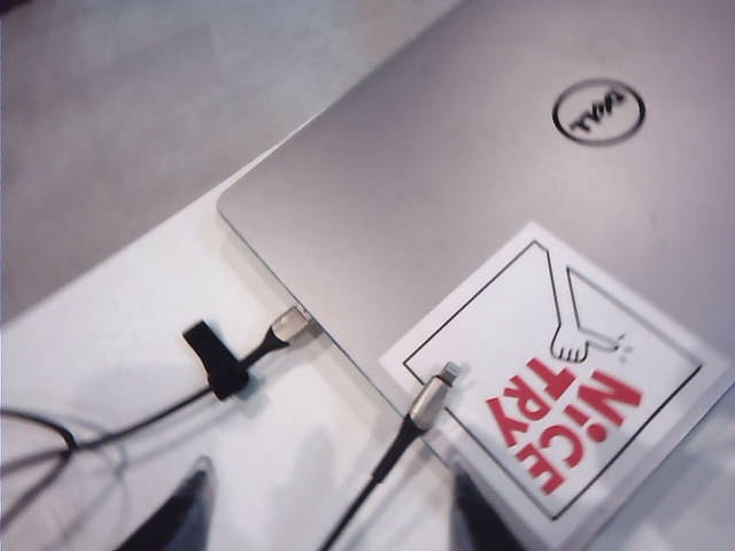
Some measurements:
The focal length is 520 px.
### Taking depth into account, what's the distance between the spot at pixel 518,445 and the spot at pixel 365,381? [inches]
2.9 inches

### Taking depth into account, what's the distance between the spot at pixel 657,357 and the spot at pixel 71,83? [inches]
73.1 inches

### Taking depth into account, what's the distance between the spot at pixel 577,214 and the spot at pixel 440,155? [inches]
2.8 inches

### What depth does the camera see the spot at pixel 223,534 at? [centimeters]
21.5 centimeters

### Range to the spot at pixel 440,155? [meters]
0.254 meters

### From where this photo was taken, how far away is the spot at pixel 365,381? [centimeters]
23.3 centimeters

